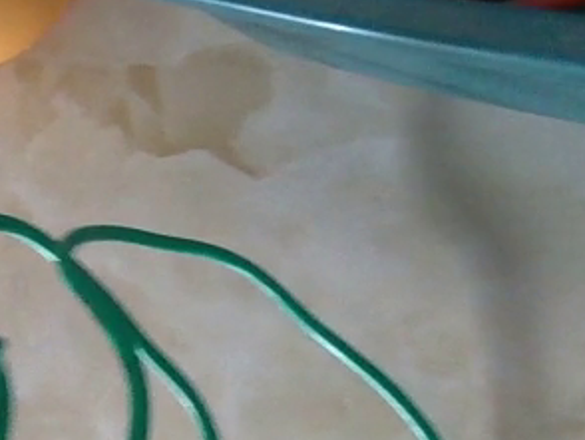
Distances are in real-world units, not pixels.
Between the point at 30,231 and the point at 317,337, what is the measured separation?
8.2cm

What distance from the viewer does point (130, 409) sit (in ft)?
0.567

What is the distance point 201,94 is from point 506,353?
0.288ft

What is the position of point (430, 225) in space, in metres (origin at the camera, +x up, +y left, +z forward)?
(-0.001, -0.026, 0.151)

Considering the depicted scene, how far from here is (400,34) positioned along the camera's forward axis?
0.087m

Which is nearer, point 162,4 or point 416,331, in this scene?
point 416,331

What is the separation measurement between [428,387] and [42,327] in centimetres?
9.7

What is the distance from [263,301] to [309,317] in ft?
0.038

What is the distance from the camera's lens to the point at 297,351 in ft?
0.518

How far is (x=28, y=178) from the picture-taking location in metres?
0.198

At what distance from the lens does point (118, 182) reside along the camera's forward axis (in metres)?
0.186

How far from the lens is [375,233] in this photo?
6.11 inches

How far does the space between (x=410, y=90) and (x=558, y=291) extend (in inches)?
1.92

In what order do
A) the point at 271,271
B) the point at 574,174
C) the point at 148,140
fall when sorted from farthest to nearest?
1. the point at 148,140
2. the point at 271,271
3. the point at 574,174

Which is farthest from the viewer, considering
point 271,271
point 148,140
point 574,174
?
point 148,140

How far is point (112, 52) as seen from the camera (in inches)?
7.60

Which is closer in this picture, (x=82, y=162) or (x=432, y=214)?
(x=432, y=214)

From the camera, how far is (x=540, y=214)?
0.466 ft

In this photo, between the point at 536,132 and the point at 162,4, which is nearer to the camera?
the point at 536,132

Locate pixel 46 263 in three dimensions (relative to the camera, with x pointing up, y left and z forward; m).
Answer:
(-0.011, 0.060, 0.191)

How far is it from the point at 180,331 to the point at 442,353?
0.059 metres

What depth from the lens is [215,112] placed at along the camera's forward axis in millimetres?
177

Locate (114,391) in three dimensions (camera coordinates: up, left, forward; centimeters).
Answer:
(-3.9, 4.1, 17.6)
